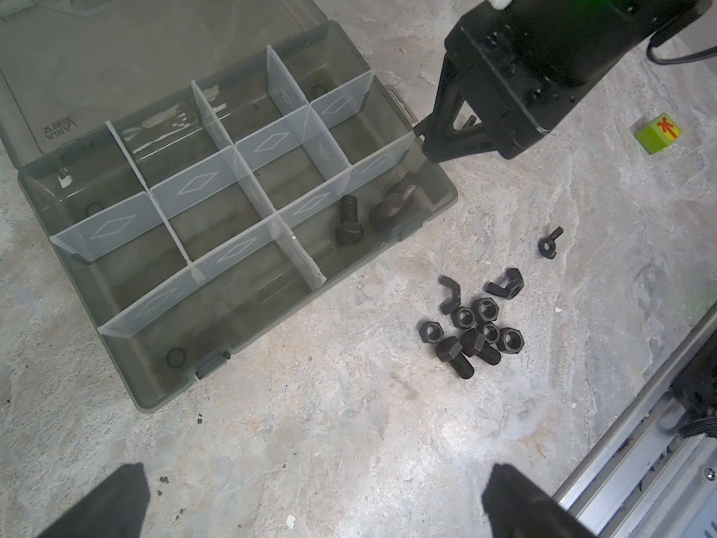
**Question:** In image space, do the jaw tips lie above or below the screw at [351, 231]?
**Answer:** below

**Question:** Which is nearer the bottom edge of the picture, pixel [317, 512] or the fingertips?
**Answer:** pixel [317, 512]

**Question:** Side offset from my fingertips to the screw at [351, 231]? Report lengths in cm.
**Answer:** right 2.7 cm

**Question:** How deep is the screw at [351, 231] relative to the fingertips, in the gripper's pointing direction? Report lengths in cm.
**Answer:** about 23.7 cm

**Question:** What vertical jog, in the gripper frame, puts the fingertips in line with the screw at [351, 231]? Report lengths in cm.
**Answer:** down 2.9 cm

